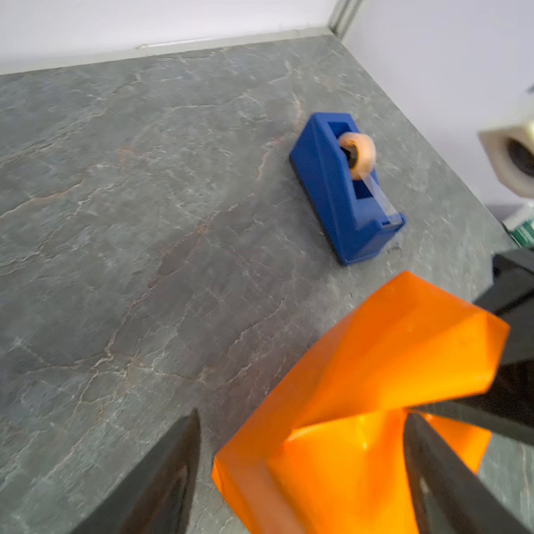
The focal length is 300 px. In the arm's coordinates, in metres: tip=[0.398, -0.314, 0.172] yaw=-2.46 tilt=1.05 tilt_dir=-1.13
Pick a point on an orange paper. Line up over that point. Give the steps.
Orange paper: at (309, 471)
Spot straight below the gripper: (207, 448)
Error right in the picture ≈ 0.017 m
Error up in the picture ≈ -0.010 m
Picture right, in the arm's axes = (cos(yaw), sin(yaw)) = (cos(-2.46), sin(-2.46)) = (-0.777, -0.630)
Picture up, in the arm's axes = (-sin(yaw), cos(yaw)) = (0.630, -0.777)
Move = error right · picture right + error up · picture up = 0.017 · (-0.777, -0.630) + (-0.010) · (0.630, -0.777) = (-0.020, -0.003) m
New position = tip + move = (0.398, -0.314) + (-0.020, -0.003) = (0.378, -0.317) m
Length of the move = √((-0.020)² + (-0.003)²) = 0.02022 m
Lined up before the move (within 0.02 m)? 0.02022 ≥ 0.02, so no
